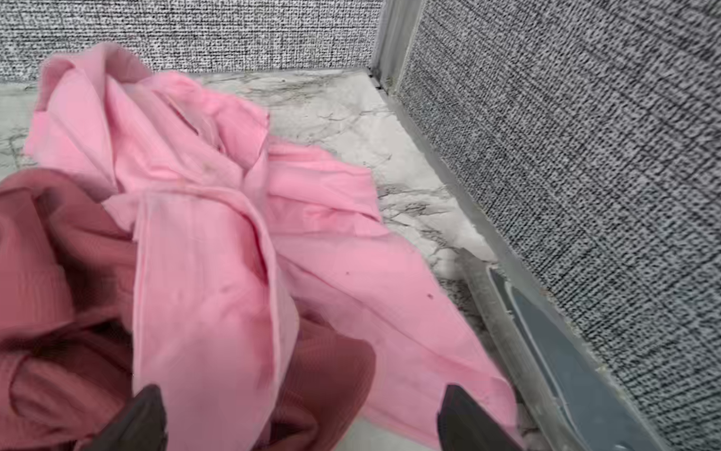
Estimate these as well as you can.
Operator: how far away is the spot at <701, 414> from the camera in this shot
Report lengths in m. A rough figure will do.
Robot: Close to 0.27 metres.
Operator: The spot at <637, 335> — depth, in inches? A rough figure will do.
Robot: Estimated at 12 inches.
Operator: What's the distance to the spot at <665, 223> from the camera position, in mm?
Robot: 266 millimetres or so.
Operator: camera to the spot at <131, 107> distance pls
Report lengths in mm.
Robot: It's roughly 164 millimetres from the lens.
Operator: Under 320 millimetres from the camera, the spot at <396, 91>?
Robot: no
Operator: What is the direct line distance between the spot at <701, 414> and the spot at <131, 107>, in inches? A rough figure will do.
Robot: That's roughly 15 inches.
